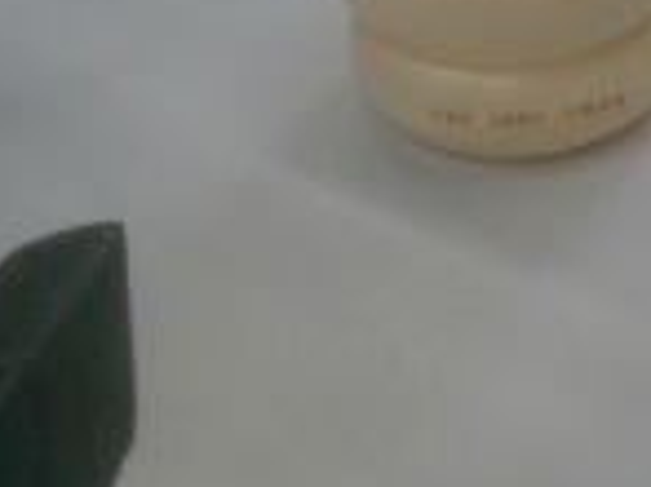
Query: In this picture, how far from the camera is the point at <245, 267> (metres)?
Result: 0.272 metres.
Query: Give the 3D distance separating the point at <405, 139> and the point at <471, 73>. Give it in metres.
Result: 0.044 metres.
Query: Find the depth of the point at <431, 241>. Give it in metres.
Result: 0.267 metres.
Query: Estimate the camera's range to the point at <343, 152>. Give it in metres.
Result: 0.301 metres.
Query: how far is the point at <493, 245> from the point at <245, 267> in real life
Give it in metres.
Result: 0.069 metres.
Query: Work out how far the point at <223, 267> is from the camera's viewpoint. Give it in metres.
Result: 0.273 metres.
